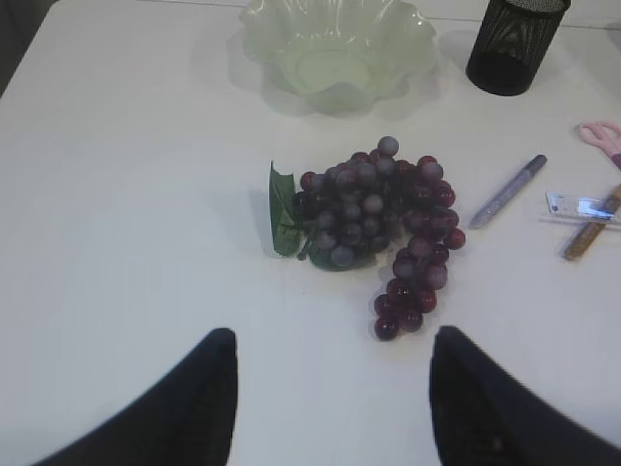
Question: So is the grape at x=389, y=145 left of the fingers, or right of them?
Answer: right

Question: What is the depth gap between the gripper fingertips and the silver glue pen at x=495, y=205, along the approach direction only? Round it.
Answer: 0.35 m

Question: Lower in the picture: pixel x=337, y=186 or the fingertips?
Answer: the fingertips

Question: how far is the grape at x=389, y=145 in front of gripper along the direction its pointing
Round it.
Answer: 0.33 m

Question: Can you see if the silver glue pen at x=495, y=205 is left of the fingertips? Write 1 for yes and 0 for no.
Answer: 0

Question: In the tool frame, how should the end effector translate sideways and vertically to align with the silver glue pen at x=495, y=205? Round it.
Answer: 0.15 m right / 0.08 m down

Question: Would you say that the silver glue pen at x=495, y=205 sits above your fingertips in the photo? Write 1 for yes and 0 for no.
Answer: 1

